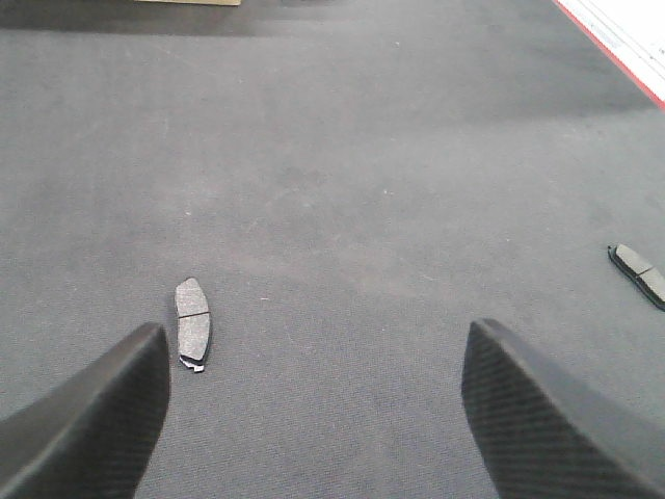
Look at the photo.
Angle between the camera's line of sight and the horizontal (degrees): 51
